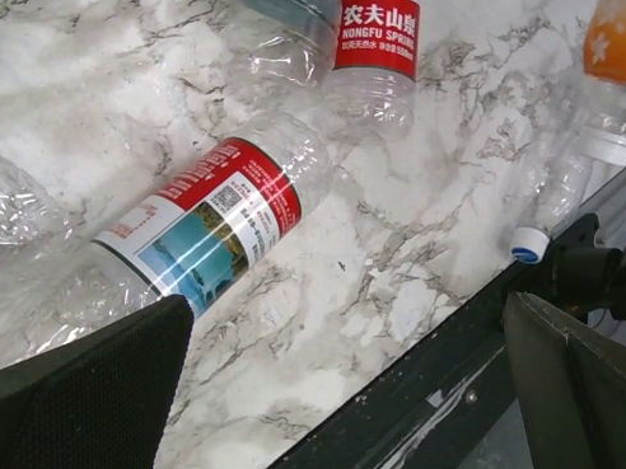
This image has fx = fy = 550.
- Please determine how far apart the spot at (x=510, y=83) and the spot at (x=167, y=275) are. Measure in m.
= 0.408
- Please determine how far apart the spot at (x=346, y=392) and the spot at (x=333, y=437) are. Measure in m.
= 0.033
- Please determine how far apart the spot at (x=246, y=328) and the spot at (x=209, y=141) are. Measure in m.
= 0.118
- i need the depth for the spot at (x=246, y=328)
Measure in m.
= 0.356
